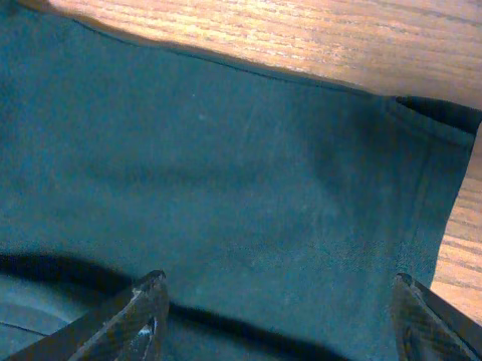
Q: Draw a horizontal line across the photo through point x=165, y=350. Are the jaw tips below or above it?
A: Above
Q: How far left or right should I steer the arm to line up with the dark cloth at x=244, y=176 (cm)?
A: Left by 2.1 centimetres
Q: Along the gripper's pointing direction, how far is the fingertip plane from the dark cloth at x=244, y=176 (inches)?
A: 3.9 inches
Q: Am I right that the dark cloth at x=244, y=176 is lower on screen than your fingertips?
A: No
